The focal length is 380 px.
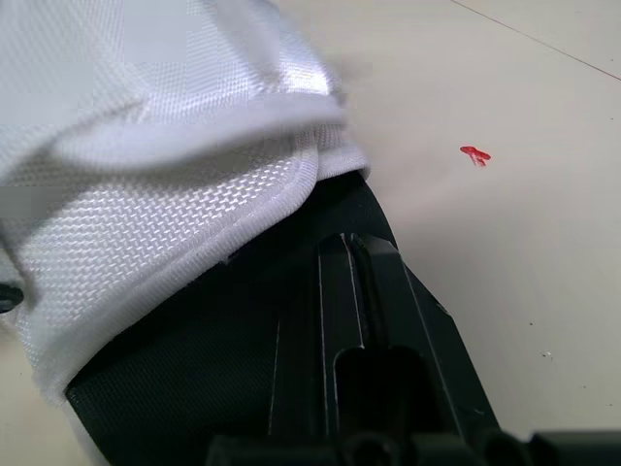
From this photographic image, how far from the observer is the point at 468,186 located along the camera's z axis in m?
0.140

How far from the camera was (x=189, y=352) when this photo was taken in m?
0.083

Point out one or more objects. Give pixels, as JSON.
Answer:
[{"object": "black sole", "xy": [244, 380]}]

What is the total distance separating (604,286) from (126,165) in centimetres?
13.5

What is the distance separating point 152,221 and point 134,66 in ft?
0.112

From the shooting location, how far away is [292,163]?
0.267ft

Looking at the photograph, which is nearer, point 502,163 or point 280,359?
point 280,359

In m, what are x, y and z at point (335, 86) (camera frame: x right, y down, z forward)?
(0.005, -0.034, 0.087)

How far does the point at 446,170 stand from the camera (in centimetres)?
14.5

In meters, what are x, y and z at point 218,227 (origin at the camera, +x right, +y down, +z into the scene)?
(-0.018, -0.001, 0.073)

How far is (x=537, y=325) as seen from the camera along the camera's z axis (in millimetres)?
105

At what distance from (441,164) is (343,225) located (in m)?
0.066

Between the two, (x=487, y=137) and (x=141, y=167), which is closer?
(x=141, y=167)

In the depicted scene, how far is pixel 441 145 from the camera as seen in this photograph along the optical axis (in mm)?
155

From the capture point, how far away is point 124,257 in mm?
71

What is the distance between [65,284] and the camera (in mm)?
73

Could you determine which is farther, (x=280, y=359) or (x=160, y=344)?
(x=160, y=344)
